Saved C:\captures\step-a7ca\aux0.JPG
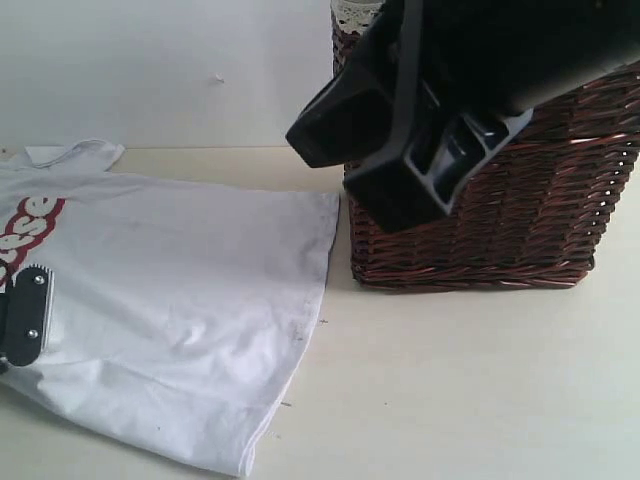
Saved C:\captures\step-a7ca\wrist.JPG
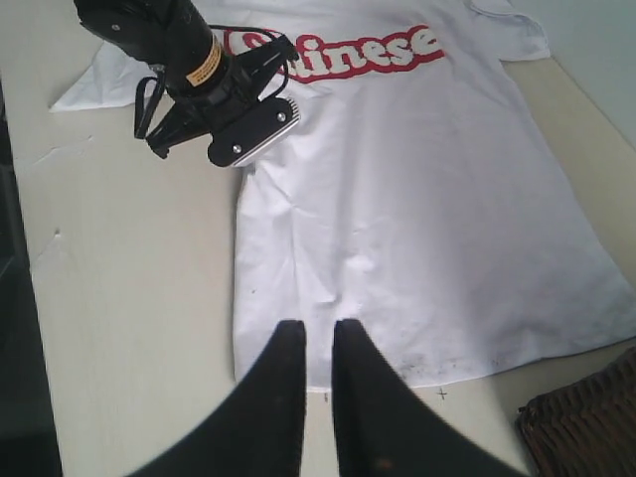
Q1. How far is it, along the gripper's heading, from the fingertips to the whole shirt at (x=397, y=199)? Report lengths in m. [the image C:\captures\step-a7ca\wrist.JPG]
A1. 0.389 m.

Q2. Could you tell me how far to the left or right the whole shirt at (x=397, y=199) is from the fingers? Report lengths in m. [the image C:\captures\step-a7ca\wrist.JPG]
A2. 0.090 m right.

